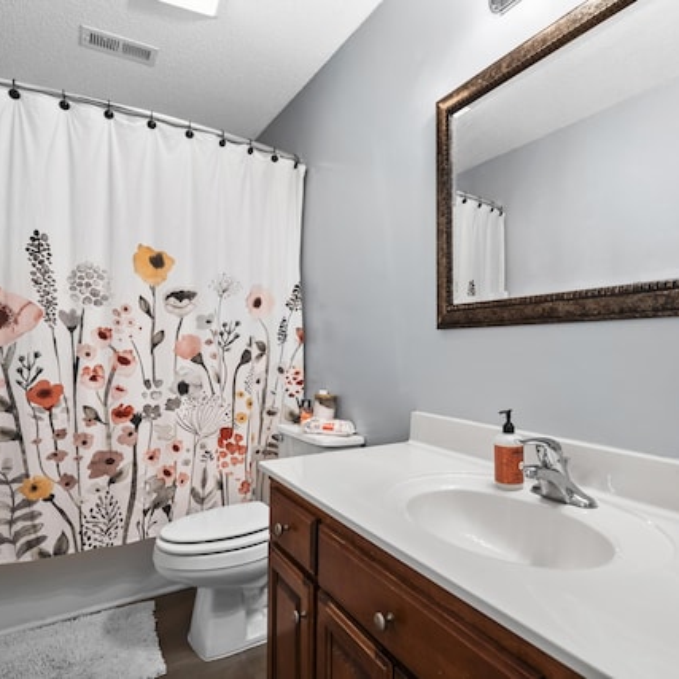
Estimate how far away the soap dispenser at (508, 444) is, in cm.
106.5
